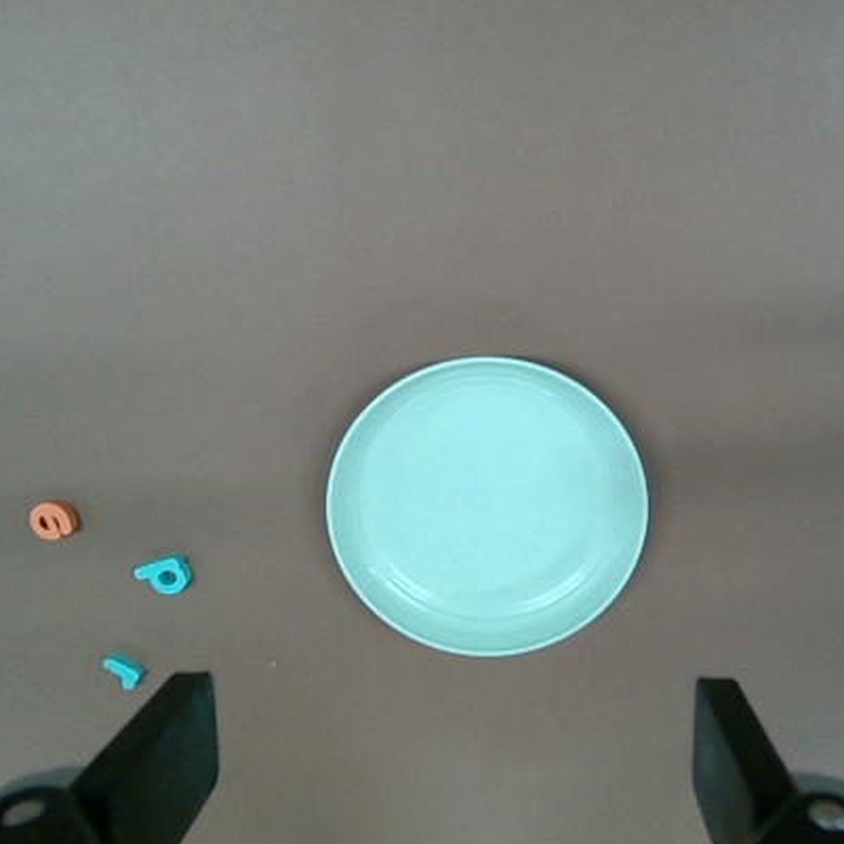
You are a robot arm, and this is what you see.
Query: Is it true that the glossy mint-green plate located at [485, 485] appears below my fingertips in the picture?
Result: no
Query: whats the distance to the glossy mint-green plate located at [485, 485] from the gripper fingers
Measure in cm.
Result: roughly 35.7 centimeters
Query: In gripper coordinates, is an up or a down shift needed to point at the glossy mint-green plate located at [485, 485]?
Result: down
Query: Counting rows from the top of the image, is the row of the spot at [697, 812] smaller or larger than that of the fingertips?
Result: larger
